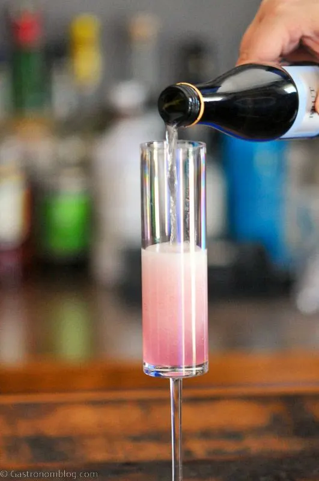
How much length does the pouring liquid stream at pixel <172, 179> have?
8.1cm
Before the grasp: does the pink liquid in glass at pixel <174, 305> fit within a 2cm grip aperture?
no
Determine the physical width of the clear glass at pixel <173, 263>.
4.4cm
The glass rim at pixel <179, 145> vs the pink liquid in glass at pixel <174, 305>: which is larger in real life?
the pink liquid in glass
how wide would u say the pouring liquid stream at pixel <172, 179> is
0.6cm
